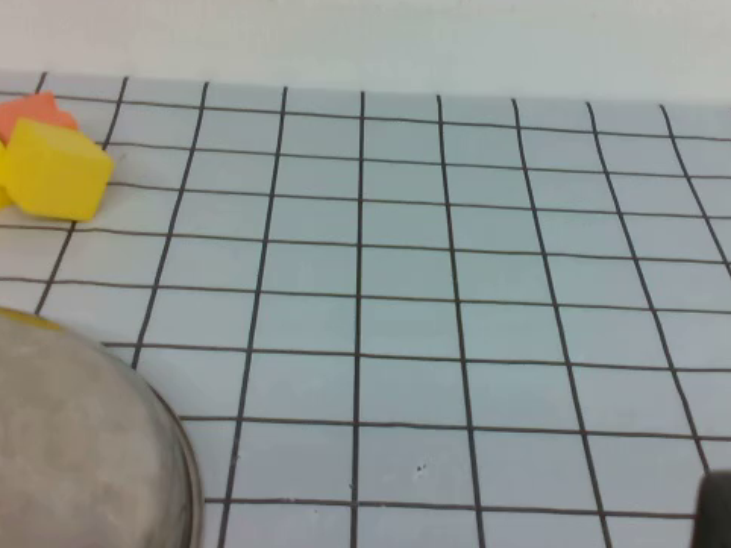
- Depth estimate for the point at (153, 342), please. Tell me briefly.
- That's 449 millimeters.
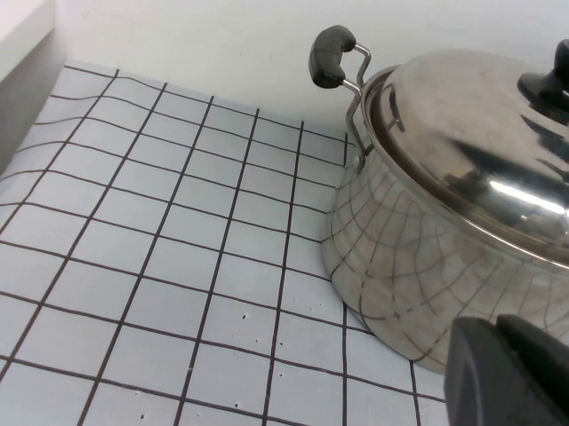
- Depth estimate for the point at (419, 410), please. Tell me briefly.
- That's 378 millimeters.
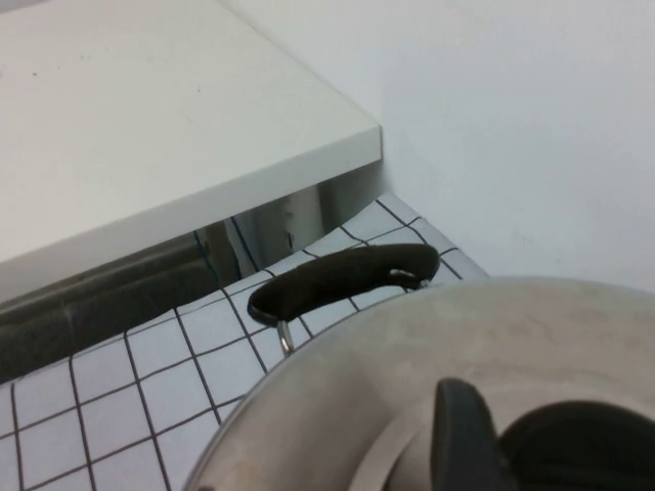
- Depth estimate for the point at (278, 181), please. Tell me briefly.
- That's 518 millimeters.
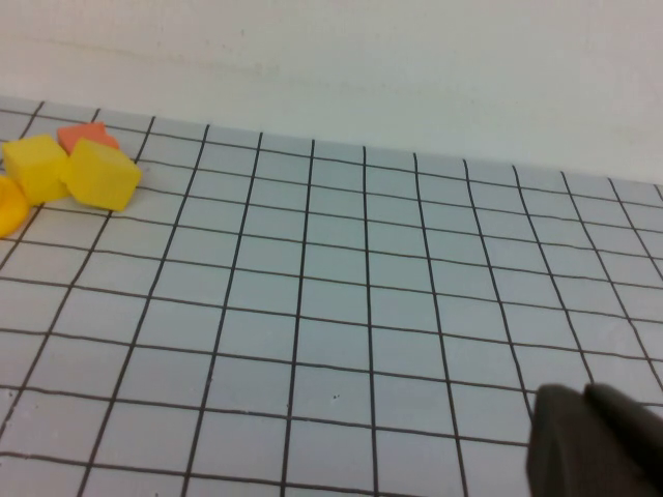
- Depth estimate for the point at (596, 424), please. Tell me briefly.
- That's 96 millimeters.
